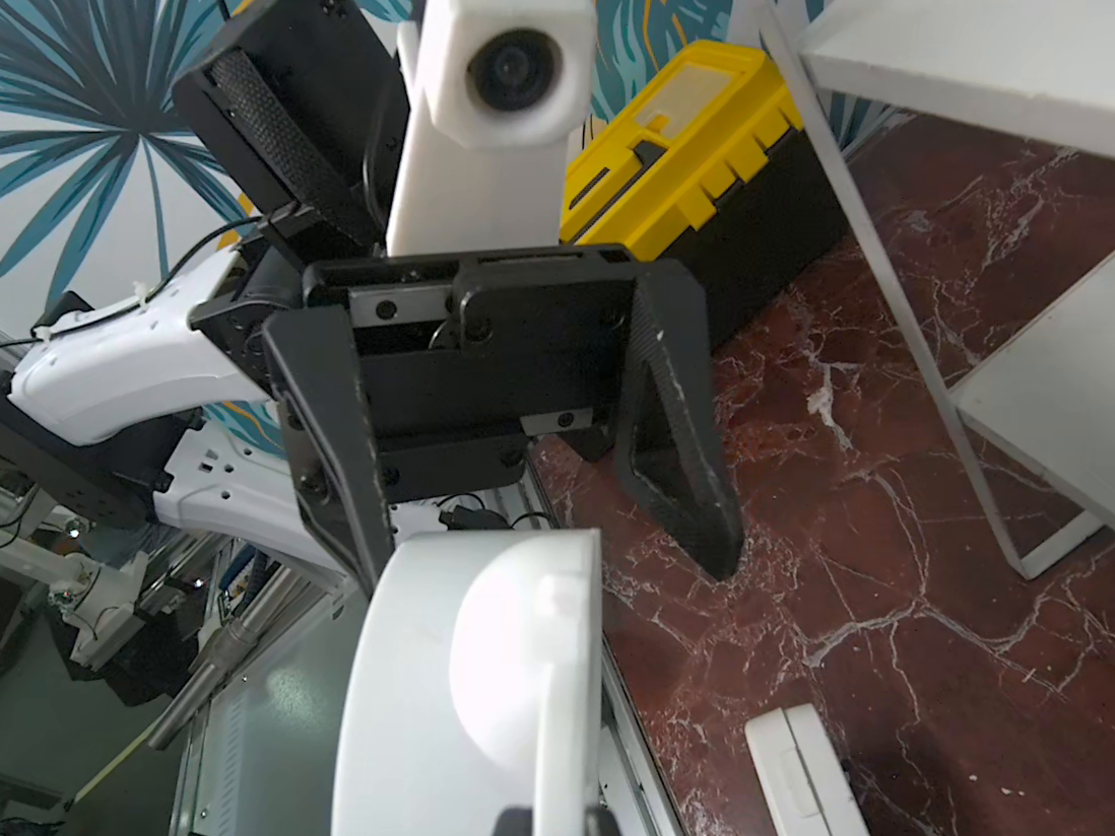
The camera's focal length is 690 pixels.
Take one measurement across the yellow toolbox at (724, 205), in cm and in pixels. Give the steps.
Actual size: about 21.6 cm
Opposite edges: (625, 110), (796, 274)
Size in the image = sqrt((796 - 625)^2 + (274 - 110)^2) = 237 px
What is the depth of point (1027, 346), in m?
0.297
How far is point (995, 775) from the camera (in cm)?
36.0
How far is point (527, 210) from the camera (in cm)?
19.5
